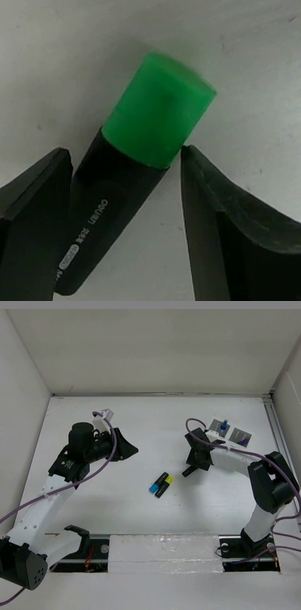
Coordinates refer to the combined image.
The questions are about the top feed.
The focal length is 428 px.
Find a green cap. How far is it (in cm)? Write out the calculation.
Pixel: (156, 109)
Edges: (130, 158), (186, 66)
Apparent size = √((186 - 130)² + (158 - 66)²) = 108 px
Real size ≈ 3.5 cm
Distance from the camera = focal length · real size / apparent size = 428 · 3.5 / 108 = 13.9 cm
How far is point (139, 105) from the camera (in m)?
0.132
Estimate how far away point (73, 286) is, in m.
0.158
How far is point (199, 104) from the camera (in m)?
0.132
